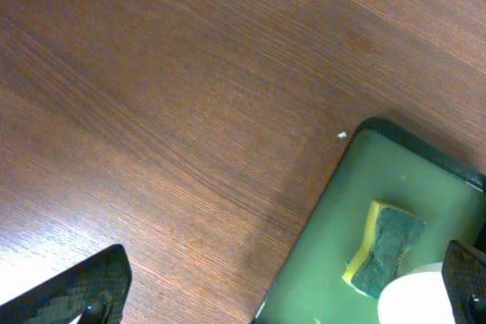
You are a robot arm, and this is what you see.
How distant is the sponge from the gripper fingertips in centimeters? Number only.
Answer: 26.1
